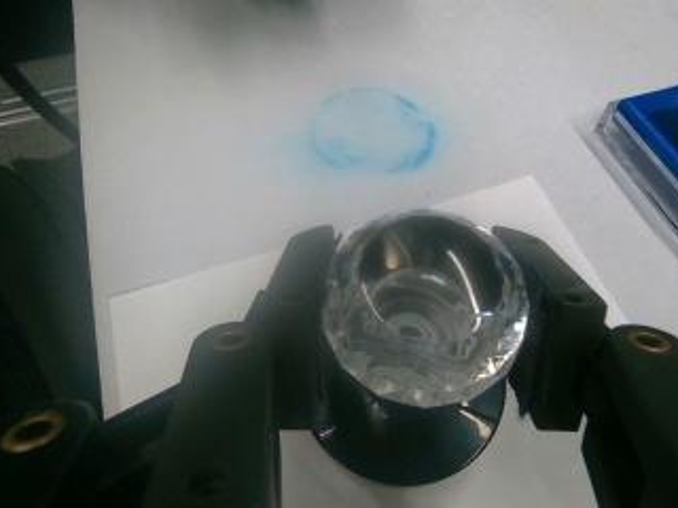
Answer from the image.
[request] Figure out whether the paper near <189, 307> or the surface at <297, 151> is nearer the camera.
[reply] paper near <189, 307>
